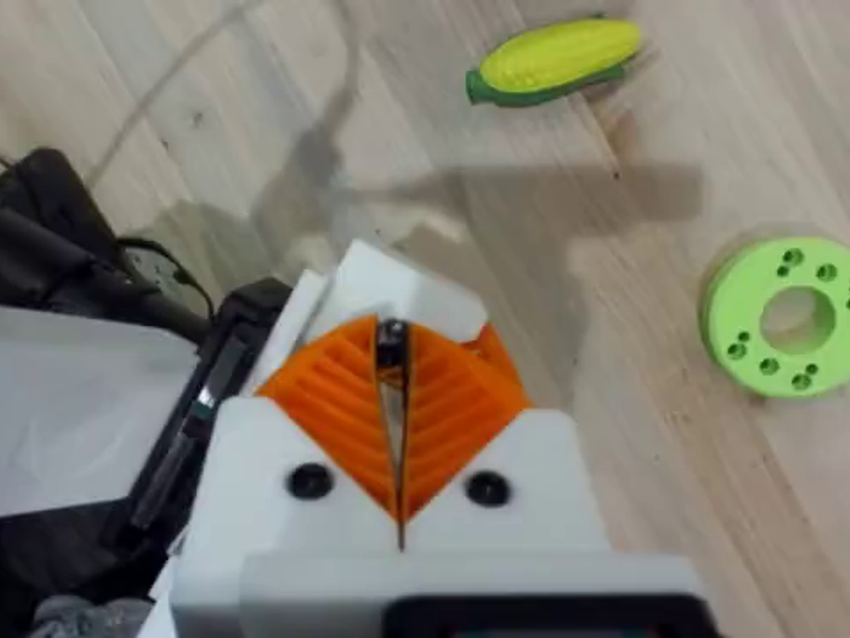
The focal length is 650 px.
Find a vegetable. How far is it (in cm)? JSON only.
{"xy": [555, 57], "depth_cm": 33.8}
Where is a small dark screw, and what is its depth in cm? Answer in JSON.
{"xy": [390, 342], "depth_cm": 17.4}
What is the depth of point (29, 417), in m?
0.170
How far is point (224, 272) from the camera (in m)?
0.414
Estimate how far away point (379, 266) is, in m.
0.212
